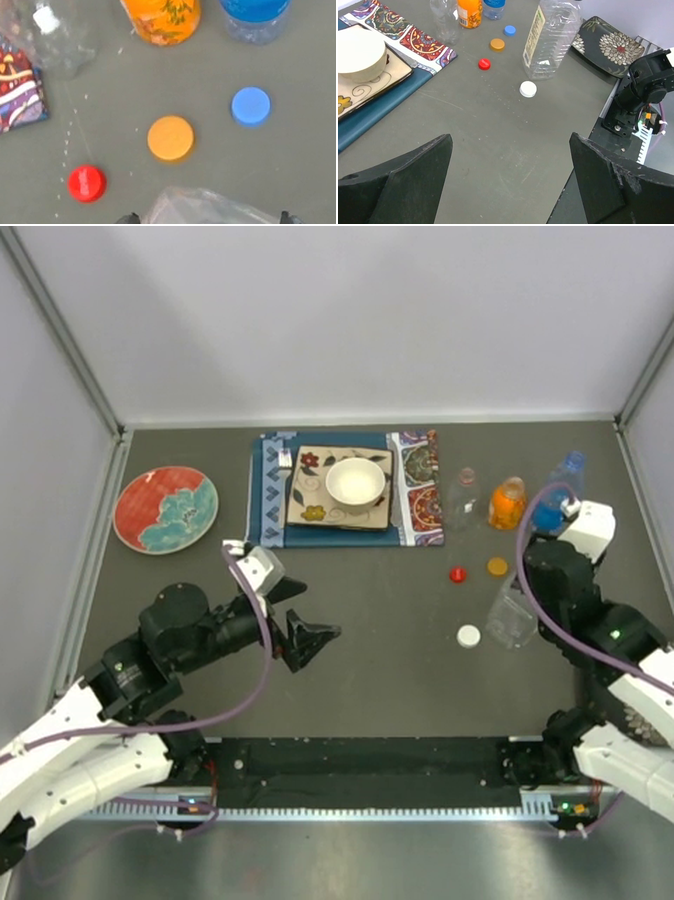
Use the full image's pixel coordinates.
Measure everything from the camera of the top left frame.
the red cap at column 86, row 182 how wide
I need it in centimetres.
3.1 cm, roughly.
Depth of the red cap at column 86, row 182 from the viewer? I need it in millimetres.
I'd estimate 349 mm.
